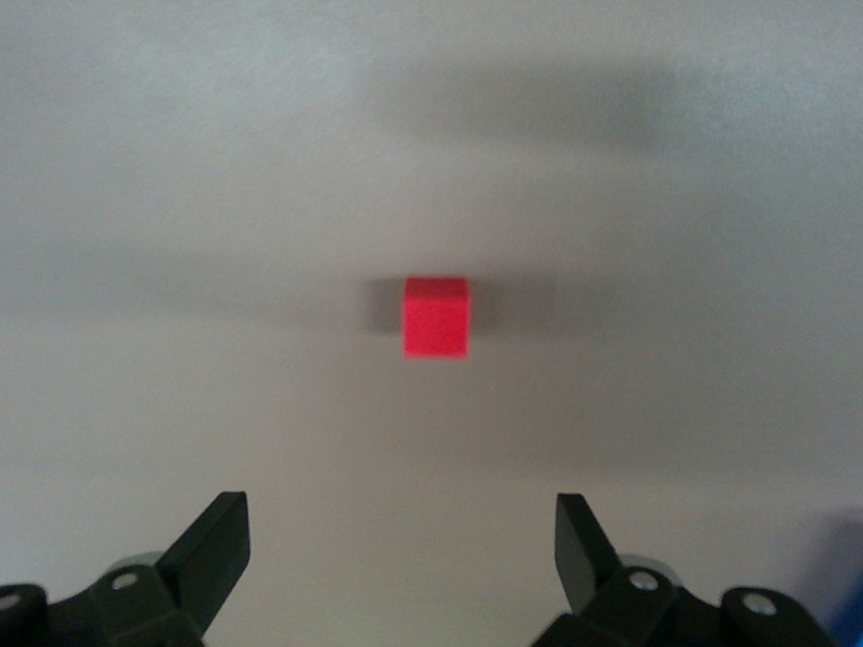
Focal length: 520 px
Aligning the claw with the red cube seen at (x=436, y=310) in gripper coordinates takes 1.0 centimetres to the right and 6.2 centimetres up.
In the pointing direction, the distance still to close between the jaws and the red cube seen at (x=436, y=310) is 11.8 centimetres.
